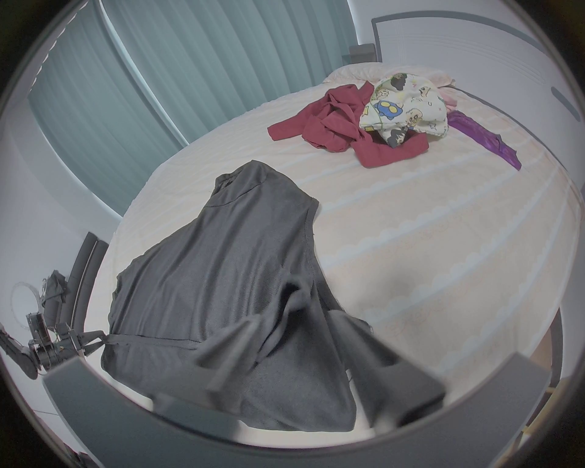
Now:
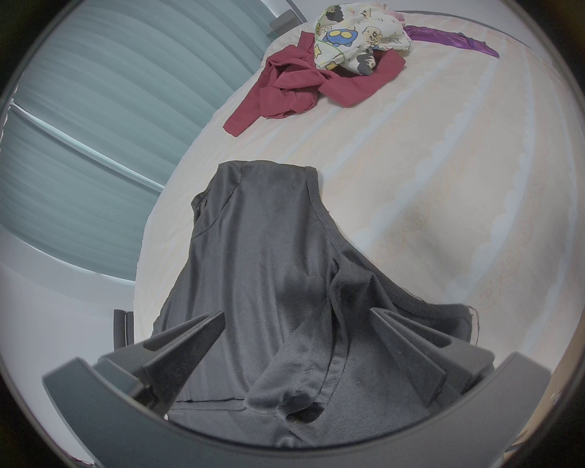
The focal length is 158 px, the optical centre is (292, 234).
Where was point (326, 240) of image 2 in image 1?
[303, 251]
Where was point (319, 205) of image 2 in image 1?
[309, 227]
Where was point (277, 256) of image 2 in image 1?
[267, 248]
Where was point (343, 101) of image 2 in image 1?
[363, 161]
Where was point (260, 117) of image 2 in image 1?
[300, 136]
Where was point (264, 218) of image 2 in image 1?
[269, 219]
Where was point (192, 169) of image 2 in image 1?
[223, 145]
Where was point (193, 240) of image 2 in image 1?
[205, 208]
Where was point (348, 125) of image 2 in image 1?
[356, 181]
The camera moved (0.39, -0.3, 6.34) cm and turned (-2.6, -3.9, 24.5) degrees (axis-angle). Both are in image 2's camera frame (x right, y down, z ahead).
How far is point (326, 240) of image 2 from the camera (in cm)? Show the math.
Match in image 1: (303, 251)
Lens distortion: small
Corrected for the turn = (303, 251) rotated by (2.6, 3.9, -24.5) degrees = (318, 236)
Shift in x = 318 - 326 = -8 px, too small to triangulate
Depth ≈ 13.3 cm
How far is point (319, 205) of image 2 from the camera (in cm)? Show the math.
Match in image 1: (309, 227)
Lens distortion: small
Corrected for the turn = (309, 227) rotated by (2.6, 3.9, -24.5) degrees = (314, 211)
Shift in y = 211 - 205 = 6 px, too small to triangulate
Depth ≈ 14.6 cm
